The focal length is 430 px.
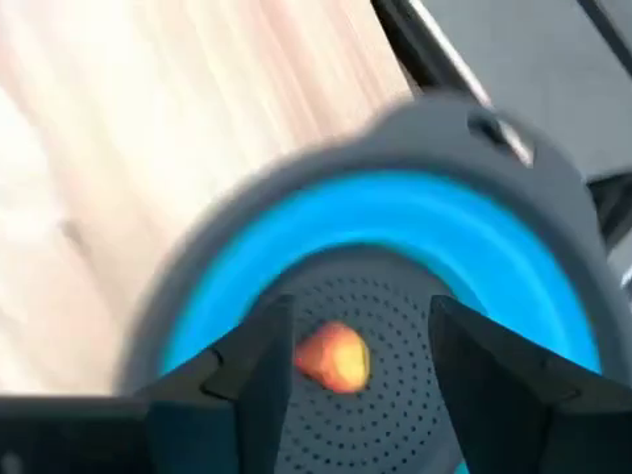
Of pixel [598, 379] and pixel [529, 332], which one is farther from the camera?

pixel [529, 332]

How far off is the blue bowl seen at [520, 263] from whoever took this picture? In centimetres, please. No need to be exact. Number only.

19

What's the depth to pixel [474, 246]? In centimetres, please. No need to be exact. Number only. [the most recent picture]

20

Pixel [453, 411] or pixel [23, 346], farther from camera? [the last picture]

pixel [23, 346]

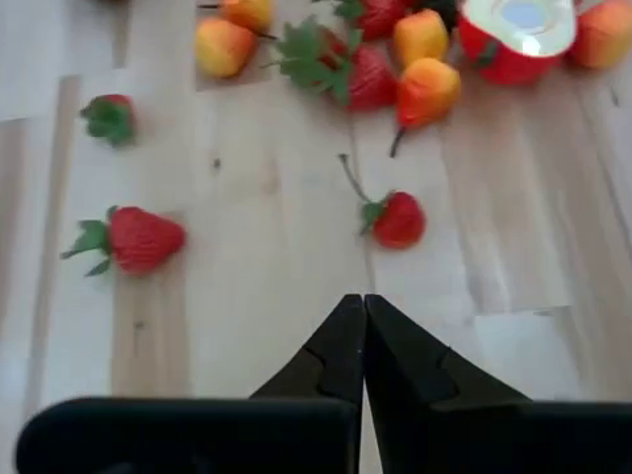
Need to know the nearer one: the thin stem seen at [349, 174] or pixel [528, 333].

pixel [528, 333]

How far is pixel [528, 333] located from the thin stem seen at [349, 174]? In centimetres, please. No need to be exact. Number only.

12

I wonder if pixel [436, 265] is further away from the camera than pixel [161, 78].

no

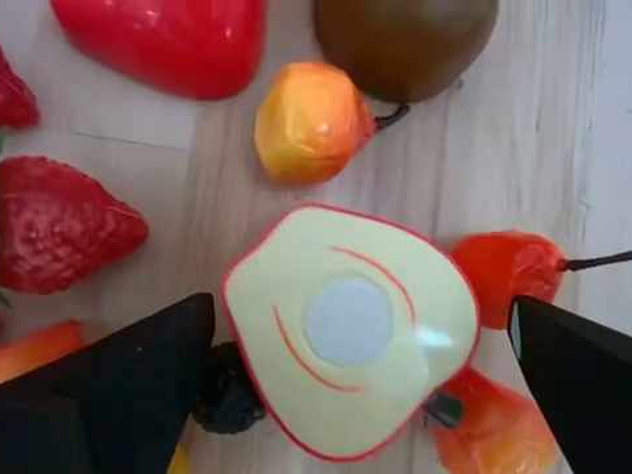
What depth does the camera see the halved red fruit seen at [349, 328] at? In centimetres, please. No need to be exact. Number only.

9

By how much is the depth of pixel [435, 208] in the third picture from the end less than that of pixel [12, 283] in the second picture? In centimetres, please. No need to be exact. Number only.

4

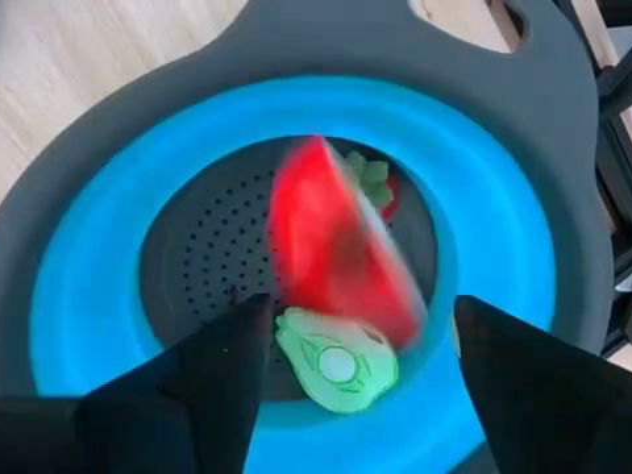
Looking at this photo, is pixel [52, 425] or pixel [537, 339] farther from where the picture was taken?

pixel [537, 339]

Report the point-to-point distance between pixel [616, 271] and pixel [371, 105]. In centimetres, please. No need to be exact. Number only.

25

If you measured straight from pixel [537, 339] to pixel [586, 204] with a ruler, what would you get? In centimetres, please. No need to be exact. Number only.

7

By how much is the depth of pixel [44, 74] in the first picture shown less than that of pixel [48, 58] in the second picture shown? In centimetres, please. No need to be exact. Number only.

6

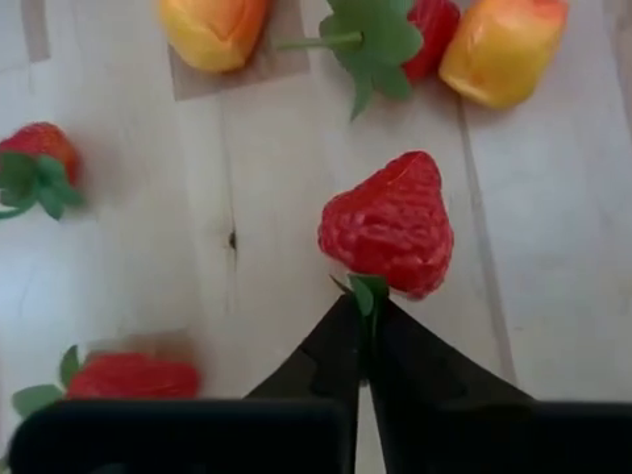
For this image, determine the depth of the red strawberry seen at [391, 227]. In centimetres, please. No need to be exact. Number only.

10

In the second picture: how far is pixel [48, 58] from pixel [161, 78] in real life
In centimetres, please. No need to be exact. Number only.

8

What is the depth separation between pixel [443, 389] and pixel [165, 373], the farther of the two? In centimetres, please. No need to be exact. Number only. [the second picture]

15

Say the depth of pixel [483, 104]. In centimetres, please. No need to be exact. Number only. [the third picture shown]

14

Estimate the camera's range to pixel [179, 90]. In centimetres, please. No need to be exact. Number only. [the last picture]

14

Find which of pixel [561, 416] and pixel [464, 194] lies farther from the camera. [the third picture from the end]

pixel [464, 194]

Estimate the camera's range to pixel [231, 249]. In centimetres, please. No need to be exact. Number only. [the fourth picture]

20

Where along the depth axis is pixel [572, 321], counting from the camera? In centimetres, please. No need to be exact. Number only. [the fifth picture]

12

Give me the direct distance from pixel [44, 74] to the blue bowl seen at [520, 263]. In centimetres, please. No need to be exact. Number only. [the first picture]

25

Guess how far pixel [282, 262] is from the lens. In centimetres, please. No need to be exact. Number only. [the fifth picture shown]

13

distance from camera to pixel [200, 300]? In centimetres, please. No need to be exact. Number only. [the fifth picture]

14

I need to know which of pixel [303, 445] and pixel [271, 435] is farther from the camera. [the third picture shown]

pixel [271, 435]

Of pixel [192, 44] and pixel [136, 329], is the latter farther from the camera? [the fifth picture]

yes

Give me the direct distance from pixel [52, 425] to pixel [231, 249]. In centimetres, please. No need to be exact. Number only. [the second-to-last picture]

16

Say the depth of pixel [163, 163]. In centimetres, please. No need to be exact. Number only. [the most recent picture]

14

